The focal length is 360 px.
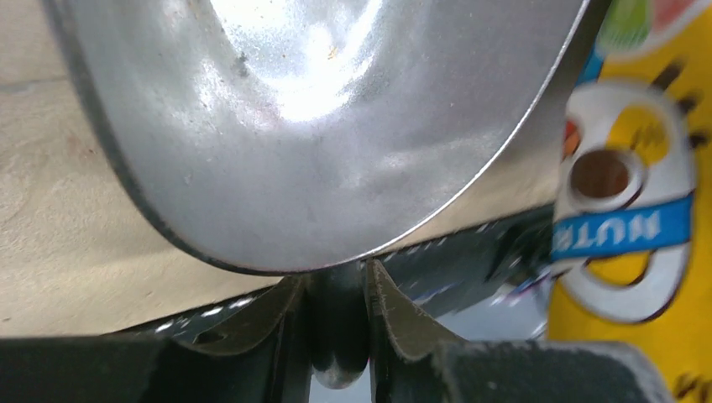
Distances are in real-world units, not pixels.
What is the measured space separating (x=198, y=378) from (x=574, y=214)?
15.4cm

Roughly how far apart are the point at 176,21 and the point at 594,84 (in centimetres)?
15.6

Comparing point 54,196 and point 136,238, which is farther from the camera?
point 136,238

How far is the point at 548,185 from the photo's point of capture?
0.976ft

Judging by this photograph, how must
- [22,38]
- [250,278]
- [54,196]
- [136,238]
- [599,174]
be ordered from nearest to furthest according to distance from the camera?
[22,38] < [54,196] < [136,238] < [599,174] < [250,278]

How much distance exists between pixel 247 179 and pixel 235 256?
0.024 metres

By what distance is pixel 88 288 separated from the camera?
126 mm

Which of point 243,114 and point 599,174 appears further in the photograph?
point 599,174

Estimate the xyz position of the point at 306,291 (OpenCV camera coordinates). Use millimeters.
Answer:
(-17, 27, 110)

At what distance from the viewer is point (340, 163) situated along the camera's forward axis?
125mm

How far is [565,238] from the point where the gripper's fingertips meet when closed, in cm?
9.6

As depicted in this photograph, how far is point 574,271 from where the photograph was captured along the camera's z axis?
0.149 metres

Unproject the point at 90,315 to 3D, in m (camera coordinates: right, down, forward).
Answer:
(-0.102, 0.041, 0.133)

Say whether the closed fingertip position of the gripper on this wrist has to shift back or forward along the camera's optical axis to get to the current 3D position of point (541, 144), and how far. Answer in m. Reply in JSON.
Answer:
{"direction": "forward", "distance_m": 0.096}

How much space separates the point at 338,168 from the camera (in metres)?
0.125

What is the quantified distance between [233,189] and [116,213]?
0.047 metres

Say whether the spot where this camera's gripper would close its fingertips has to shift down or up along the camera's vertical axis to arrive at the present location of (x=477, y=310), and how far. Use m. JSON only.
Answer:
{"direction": "down", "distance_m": 0.094}

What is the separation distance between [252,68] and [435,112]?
0.205ft

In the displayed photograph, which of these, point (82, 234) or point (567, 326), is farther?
point (567, 326)

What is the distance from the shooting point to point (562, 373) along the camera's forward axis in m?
0.031

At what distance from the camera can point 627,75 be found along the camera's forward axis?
139 mm

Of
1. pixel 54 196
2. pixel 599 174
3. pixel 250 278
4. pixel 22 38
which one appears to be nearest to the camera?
pixel 22 38

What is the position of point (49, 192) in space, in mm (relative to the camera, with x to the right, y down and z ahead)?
(-88, -3, 100)

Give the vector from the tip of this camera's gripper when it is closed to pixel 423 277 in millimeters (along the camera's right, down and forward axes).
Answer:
(54, 30, 121)

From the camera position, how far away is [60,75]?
85mm

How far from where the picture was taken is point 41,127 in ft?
0.293

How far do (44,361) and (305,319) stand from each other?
0.256ft
